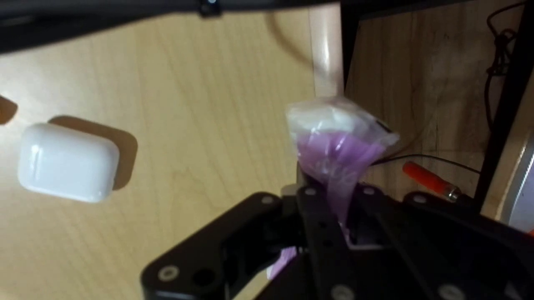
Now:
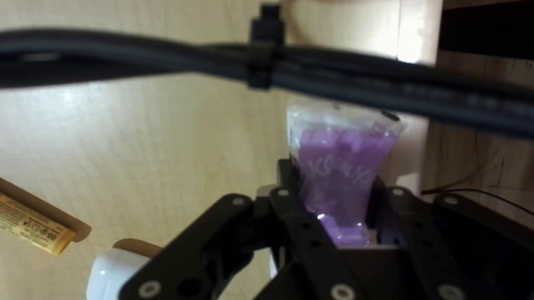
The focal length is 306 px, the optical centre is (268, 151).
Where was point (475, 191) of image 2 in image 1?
[418, 156]
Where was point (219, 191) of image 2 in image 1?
[151, 55]
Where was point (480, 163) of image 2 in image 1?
[418, 129]
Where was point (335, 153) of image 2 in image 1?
moved
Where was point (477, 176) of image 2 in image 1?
[417, 142]
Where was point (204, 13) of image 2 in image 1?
out of view
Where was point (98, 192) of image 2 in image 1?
[21, 64]
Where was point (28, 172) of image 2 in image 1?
out of view
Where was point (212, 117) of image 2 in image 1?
out of view
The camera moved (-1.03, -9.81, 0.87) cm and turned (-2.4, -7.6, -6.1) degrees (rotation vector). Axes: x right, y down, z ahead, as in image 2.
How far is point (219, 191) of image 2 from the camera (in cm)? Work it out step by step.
Same point in image 1: (151, 55)
Lens distortion: small
With the camera's turn undone = (151, 55) rotated by (2.4, 7.6, 6.1) degrees = (205, 35)
Disparity in y = 35 - 191 = -156 px
Pixels from centre = 35 - 151 = -116 px
Depth = (focal length * move down - pixels from centre * move ahead) / disparity = (306 * (-9.81) - (-116) * 0.87) / (-156) = (-3001.86 - (-100.92)) / (-156) = -2900.94 / (-156) = 18.6 cm
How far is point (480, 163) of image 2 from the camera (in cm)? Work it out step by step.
Same point in image 1: (418, 129)
Lens distortion: small
With the camera's turn undone = (418, 129) rotated by (2.4, 7.6, 6.1) degrees = (475, 134)
Disparity in y = 134 - 163 = -29 px
Pixels from centre = 134 - 151 = -17 px
Depth = (focal length * move down - pixels from centre * move ahead) / disparity = (306 * (-9.81) - (-17) * 0.87) / (-29) = (-3001.86 - (-14.79)) / (-29) = -2987.07 / (-29) = 103.0 cm
